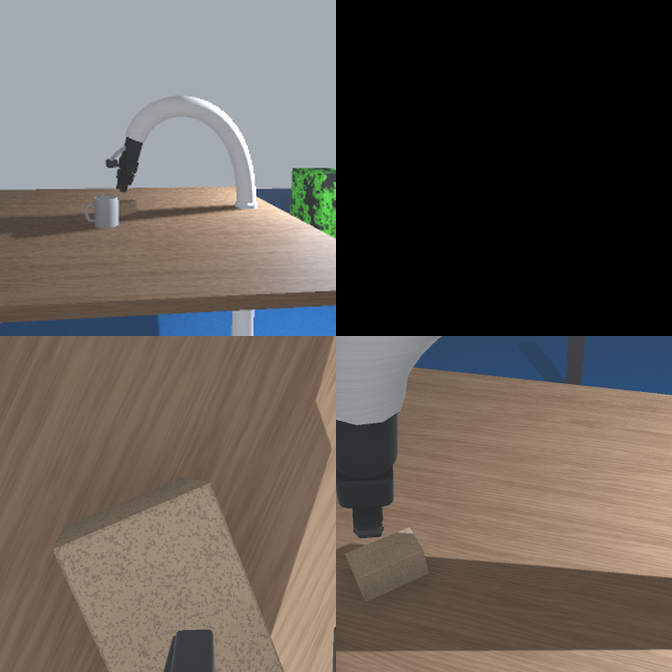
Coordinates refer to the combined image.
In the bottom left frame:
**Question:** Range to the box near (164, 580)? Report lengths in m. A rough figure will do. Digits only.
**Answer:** 0.14

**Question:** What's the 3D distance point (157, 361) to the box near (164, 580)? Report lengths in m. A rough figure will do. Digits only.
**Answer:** 0.08

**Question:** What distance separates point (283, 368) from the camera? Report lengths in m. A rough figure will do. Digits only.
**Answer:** 0.19

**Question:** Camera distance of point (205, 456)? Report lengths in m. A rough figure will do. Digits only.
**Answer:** 0.18

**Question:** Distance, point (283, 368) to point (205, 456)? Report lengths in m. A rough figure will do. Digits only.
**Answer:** 0.05

